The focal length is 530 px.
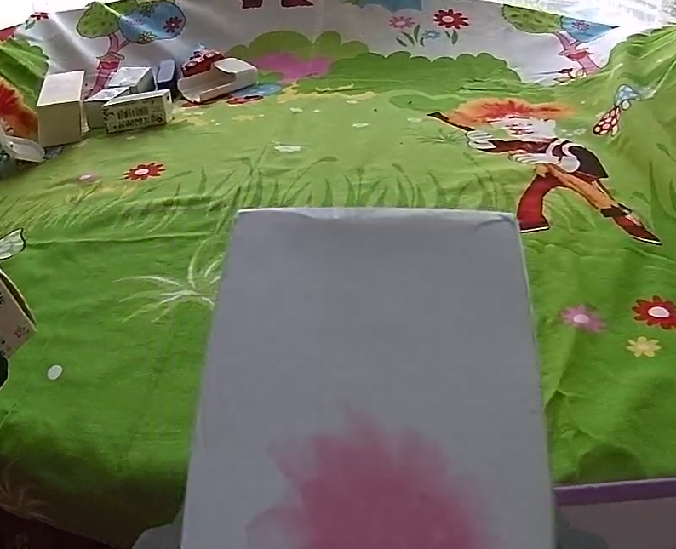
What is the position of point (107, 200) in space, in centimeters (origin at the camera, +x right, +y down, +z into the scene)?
(-18.7, -6.4, 39.6)

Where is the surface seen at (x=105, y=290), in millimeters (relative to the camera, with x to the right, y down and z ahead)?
(-143, 7, 302)

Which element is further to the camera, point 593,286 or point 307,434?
point 593,286

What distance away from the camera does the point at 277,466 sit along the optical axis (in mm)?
86

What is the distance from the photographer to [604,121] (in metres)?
0.433

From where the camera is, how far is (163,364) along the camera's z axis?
251 millimetres

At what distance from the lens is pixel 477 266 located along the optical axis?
105mm

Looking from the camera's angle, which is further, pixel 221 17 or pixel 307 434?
pixel 221 17

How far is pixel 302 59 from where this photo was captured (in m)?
0.618

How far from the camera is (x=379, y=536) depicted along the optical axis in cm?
7.8

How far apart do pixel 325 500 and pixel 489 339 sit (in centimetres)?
4.3

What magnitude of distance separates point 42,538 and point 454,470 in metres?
0.337

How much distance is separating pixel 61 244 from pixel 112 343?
13.0 centimetres

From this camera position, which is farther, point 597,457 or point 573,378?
point 573,378

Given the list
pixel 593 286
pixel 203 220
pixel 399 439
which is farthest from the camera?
pixel 203 220

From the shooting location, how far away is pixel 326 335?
0.099 m

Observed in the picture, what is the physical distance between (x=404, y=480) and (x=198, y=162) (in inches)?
15.42

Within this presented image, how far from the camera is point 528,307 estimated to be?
101 mm

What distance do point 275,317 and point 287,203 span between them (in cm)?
26.6

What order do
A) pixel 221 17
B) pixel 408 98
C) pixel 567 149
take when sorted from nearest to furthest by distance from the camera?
pixel 567 149, pixel 408 98, pixel 221 17

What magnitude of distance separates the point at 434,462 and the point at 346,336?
29 millimetres

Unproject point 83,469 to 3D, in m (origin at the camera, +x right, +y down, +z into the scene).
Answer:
(-0.120, 0.086, 0.210)

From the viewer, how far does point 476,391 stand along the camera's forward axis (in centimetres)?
9.1
